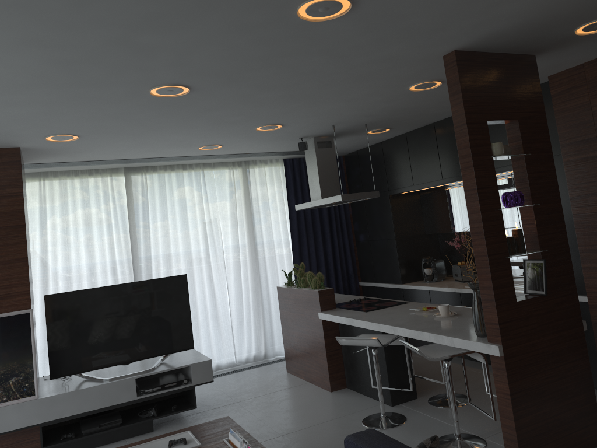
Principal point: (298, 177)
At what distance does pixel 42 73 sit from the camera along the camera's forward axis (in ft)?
8.92

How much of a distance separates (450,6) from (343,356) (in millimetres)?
3613

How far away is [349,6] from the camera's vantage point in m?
2.36

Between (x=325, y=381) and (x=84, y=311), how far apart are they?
2342 mm

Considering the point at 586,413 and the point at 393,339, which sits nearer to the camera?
the point at 586,413

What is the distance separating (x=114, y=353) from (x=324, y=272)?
311cm

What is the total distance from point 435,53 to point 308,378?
12.0 feet

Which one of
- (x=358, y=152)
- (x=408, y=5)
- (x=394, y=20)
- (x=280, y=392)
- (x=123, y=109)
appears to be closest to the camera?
(x=408, y=5)

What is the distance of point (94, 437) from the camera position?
4.26 m

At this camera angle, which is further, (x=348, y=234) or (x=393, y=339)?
(x=348, y=234)

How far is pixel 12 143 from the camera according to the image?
417 cm

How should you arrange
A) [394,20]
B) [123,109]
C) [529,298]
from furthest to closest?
[123,109]
[529,298]
[394,20]

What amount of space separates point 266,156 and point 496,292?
3905mm

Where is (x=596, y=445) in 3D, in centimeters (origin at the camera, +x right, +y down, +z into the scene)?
(187, 168, 322)

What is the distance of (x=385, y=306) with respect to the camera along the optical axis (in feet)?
15.9

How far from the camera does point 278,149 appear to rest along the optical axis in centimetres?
614

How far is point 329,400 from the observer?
15.5ft

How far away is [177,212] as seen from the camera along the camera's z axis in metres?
6.36

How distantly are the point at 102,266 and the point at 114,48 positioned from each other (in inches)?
157

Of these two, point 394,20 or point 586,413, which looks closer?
point 394,20

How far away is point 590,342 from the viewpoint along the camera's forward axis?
4148 mm

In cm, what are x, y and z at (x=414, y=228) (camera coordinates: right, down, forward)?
(148, 64, 653)

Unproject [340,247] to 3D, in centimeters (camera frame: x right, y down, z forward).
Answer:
(59, 96, 717)
